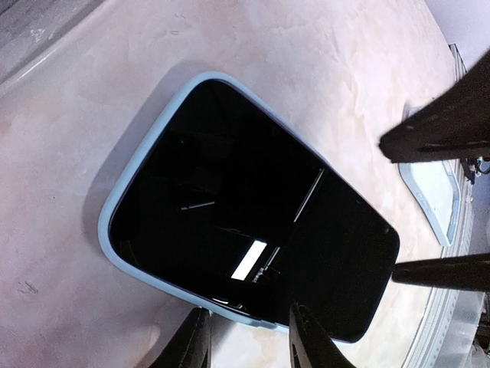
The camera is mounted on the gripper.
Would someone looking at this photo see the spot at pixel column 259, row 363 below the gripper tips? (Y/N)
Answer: Y
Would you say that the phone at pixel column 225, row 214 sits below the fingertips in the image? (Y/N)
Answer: N
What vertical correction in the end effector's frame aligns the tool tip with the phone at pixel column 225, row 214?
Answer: 3.7 cm up
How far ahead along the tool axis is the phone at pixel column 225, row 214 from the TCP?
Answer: roughly 1.7 cm
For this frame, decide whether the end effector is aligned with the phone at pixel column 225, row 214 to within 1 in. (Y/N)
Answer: N
